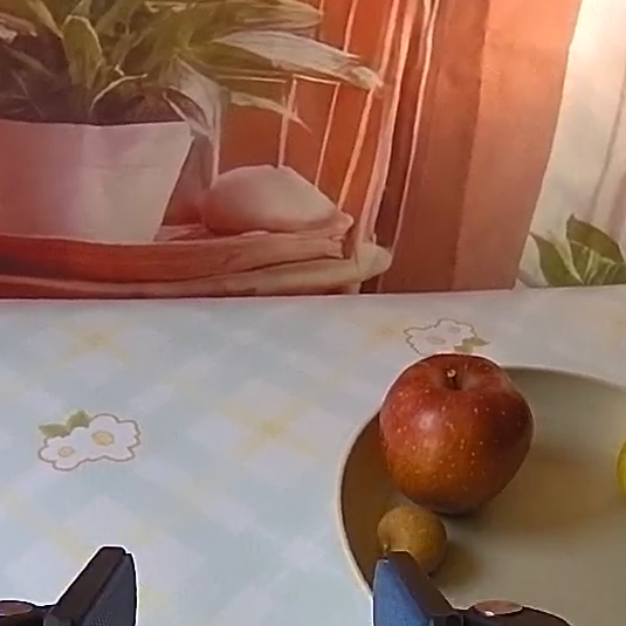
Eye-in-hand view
How far does the potted plant located at (81, 59) lie from the point of view of this shot? Answer: around 49.9 centimetres
How far does the red apple lie from the point of view of this shot? Answer: around 31.9 centimetres
How far does the plate located at (562, 544) lie from the point of view of this shot? Answer: around 34.2 centimetres
Not the length, the width: how wide is the red apple? Answer: around 6.0 centimetres
